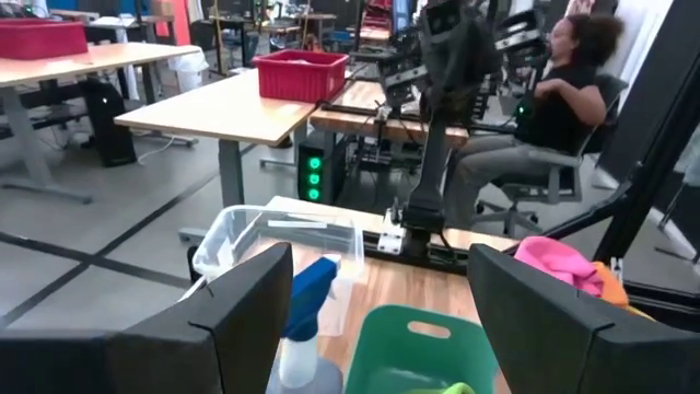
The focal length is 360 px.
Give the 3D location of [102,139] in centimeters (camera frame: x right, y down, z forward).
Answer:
(-215.1, -52.1, 301.8)

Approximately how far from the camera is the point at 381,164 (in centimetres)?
287.3

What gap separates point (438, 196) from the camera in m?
0.720

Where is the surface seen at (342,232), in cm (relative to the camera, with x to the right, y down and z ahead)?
(-1.8, 6.3, 68.6)

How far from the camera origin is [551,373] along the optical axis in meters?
0.070

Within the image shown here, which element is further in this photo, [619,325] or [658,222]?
[658,222]

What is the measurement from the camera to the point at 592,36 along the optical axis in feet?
5.540

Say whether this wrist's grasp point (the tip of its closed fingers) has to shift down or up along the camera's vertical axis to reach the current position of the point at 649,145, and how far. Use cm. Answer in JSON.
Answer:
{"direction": "up", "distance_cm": 11.1}

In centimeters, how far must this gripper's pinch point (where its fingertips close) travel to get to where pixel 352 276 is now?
42.2

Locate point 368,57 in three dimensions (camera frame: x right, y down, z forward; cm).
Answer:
(13.0, -117.3, 290.8)

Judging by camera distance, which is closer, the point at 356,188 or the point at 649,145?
the point at 649,145

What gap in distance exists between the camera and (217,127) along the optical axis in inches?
61.23

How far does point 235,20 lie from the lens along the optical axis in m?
5.097

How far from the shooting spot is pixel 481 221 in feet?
7.795

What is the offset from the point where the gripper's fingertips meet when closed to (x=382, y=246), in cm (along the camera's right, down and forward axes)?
(5.8, 8.7, 69.5)

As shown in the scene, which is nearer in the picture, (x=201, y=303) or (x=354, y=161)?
(x=201, y=303)

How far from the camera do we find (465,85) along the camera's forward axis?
41.1 cm

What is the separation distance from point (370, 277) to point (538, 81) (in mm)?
1486

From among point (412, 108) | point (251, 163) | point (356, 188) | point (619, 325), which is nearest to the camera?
point (619, 325)

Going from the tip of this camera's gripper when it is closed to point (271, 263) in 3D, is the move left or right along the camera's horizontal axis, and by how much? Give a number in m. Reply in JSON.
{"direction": "left", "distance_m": 0.030}

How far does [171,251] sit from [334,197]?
1068 mm

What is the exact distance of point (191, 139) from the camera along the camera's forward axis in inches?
145.42

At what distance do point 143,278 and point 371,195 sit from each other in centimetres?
158.8

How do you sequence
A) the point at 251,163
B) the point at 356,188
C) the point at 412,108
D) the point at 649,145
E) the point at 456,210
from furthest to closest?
1. the point at 251,163
2. the point at 356,188
3. the point at 456,210
4. the point at 412,108
5. the point at 649,145

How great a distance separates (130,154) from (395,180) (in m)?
2.377

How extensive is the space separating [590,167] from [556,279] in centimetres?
415.4

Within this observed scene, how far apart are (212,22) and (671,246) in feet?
19.040
